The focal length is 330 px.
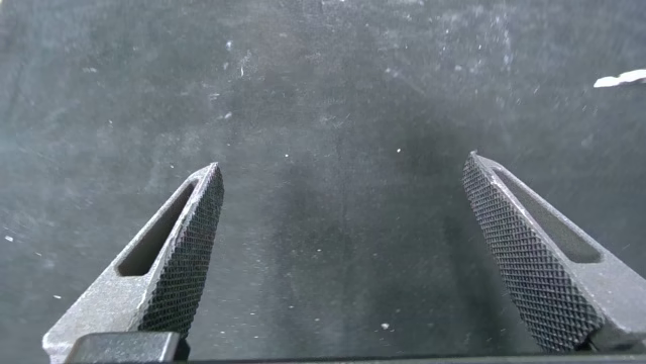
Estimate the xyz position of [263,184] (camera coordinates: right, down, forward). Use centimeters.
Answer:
(-3.4, 0.2, 20.9)

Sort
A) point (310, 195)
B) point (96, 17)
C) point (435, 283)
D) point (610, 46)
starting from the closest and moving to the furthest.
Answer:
1. point (435, 283)
2. point (310, 195)
3. point (610, 46)
4. point (96, 17)

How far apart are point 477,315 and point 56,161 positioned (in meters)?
0.285

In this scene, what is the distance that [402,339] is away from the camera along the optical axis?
0.175 m

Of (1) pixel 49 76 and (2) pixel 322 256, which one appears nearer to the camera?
(2) pixel 322 256

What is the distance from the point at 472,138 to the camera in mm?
210

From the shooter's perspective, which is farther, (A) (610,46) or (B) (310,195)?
(A) (610,46)

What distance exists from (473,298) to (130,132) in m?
0.243

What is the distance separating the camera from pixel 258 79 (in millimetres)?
237

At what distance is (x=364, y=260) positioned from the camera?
190 mm

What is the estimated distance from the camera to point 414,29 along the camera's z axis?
0.814ft

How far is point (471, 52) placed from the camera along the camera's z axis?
0.768 feet

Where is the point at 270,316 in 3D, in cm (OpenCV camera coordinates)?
(-2.6, 7.6, 18.3)

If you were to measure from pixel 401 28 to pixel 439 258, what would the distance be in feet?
0.567

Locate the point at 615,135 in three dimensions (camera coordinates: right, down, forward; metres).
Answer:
(0.188, -0.028, 0.203)

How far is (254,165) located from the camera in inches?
8.40

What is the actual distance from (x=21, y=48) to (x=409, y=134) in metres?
0.311

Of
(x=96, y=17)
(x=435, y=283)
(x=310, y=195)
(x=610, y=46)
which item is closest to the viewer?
(x=435, y=283)

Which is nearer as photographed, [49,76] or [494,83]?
[494,83]

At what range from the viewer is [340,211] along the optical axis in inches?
7.86

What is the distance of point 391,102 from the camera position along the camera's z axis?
0.223 m

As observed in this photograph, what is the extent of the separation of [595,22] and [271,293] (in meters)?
0.301

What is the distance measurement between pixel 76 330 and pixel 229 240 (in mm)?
135
